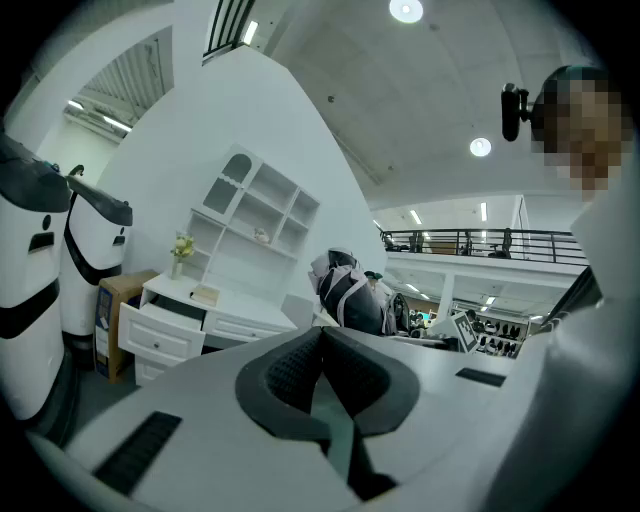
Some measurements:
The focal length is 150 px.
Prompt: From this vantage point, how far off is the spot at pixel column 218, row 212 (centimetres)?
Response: About 104.3 centimetres.

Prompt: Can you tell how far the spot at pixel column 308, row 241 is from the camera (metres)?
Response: Maybe 1.572 metres.

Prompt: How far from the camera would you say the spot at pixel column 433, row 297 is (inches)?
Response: I'd say 188.7 inches.

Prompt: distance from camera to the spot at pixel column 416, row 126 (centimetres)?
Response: Approximately 283.1 centimetres.

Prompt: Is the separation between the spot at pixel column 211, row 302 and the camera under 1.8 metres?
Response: Yep

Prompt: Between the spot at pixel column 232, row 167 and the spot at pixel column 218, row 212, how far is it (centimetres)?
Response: It's about 41.0 centimetres.

